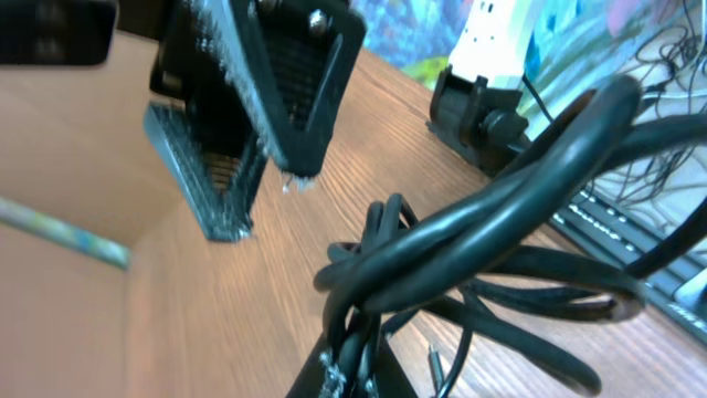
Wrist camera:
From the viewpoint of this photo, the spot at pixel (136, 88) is 73.3 cm away.
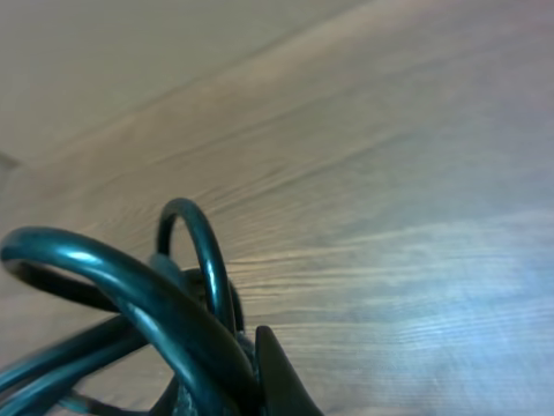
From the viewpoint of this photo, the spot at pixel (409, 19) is 51.0 cm away.
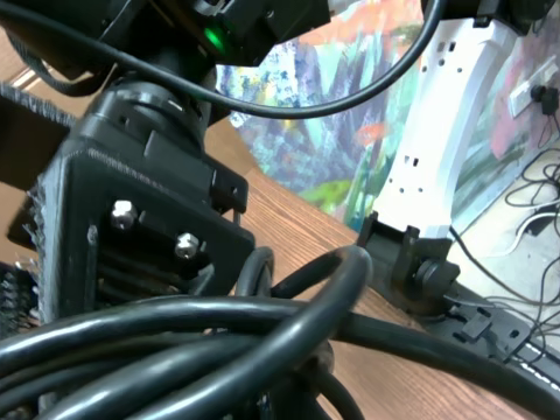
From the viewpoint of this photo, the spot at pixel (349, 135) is 107.2 cm away.
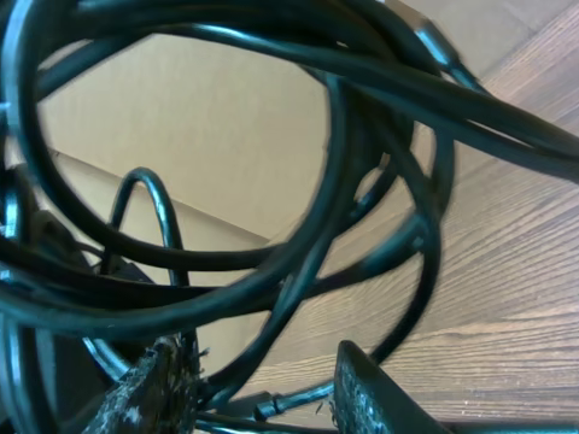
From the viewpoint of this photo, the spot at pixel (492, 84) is 58.4 cm away.
